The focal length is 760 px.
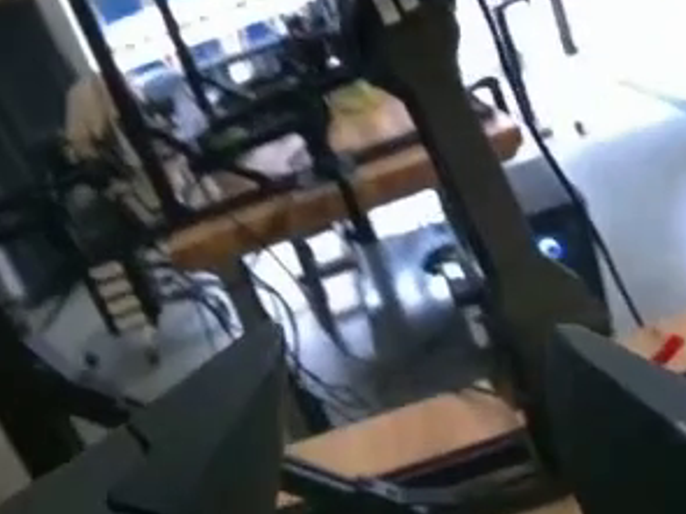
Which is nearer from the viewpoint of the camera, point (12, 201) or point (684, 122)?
point (12, 201)

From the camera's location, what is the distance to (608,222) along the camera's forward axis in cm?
297.0

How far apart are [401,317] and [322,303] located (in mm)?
418

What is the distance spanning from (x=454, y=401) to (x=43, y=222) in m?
1.195

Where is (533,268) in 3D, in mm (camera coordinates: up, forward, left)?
(-8, 534, -135)

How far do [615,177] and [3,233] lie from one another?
2585 mm

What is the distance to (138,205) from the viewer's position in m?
1.678

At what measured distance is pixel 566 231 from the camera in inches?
79.57

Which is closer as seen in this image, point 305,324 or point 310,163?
point 310,163

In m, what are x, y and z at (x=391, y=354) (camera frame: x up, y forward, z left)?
(-0.300, 2.365, -0.154)

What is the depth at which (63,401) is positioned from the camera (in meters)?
0.531

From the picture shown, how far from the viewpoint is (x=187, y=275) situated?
1653 mm

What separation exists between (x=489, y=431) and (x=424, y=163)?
930mm

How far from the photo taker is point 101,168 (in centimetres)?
163.9

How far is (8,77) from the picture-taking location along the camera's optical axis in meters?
4.027

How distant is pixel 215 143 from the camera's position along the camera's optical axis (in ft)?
5.382

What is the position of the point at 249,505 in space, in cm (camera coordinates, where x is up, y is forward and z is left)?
(-2.7, 8.3, 1.0)

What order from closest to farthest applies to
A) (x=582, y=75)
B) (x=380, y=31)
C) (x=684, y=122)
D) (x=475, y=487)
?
(x=380, y=31)
(x=475, y=487)
(x=684, y=122)
(x=582, y=75)

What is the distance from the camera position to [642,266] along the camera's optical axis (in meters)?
2.588

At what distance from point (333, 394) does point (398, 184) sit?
37.14 inches

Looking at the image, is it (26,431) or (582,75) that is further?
(582,75)

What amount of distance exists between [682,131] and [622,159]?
0.342 m

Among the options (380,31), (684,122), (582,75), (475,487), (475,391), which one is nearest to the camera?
(380,31)
